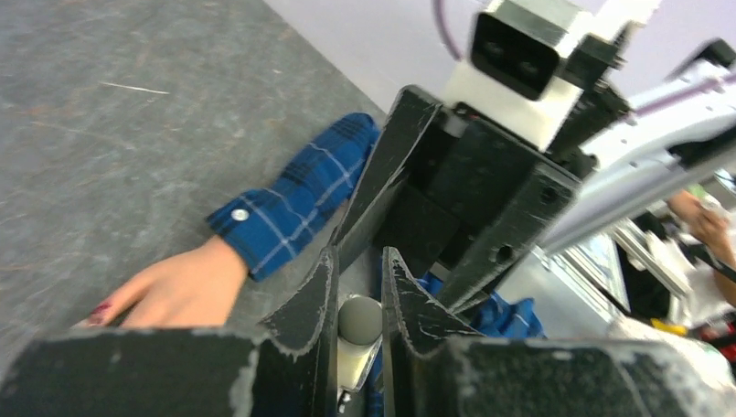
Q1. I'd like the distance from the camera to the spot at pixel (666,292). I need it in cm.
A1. Approximately 133.9 cm

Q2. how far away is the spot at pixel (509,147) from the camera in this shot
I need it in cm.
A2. Approximately 18.9 cm

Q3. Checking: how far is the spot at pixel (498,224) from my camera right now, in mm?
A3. Approximately 185 mm

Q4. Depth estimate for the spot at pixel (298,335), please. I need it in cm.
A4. Approximately 7.3 cm

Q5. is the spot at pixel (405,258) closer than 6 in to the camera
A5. No

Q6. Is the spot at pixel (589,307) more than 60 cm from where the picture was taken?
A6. Yes

